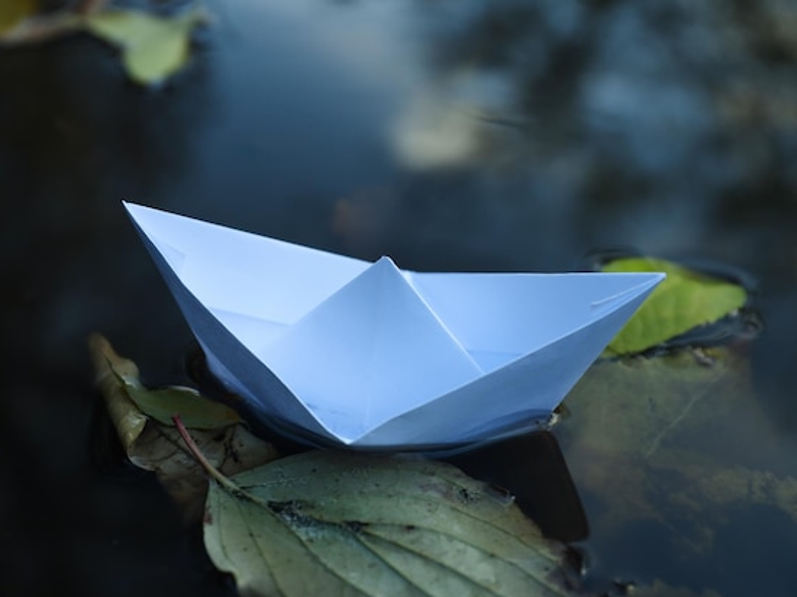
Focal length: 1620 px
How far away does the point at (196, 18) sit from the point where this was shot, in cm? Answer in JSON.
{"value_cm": 64.2}
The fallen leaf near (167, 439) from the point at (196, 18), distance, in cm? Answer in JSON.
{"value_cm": 23.2}
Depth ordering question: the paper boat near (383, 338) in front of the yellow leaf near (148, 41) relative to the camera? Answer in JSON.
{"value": true}
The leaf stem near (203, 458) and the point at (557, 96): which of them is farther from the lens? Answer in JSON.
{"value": "point at (557, 96)"}
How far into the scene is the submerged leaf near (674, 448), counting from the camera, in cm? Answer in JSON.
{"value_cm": 46.7}
